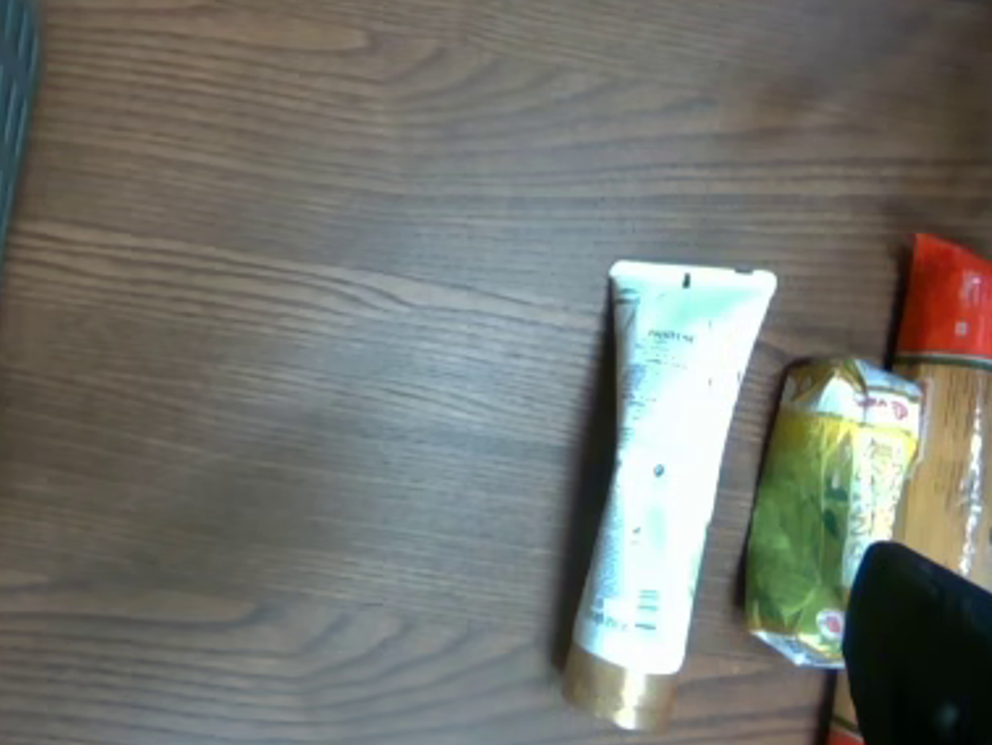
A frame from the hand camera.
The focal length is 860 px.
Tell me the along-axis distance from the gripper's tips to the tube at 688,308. 28.2 cm from the fingertips.
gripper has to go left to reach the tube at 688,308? No.
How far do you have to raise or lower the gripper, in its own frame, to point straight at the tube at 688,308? The gripper should go 11.1 cm down.
